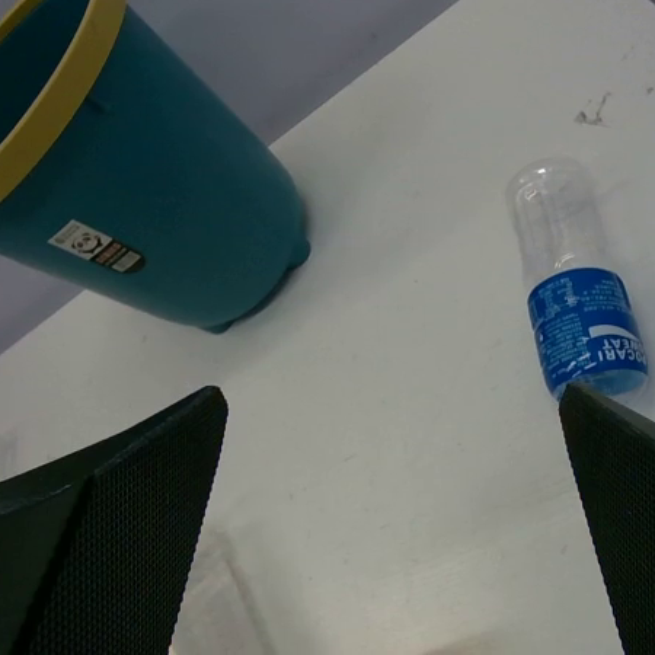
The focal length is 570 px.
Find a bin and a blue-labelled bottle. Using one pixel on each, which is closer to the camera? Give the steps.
Bin: at (111, 204), depth ~ 40.9 cm
Blue-labelled bottle: at (580, 306), depth ~ 34.2 cm
Depths: 34.2 < 40.9
Closer to the camera: blue-labelled bottle
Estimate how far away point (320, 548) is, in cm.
43.9
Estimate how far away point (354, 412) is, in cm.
47.4
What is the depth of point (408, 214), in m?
0.532
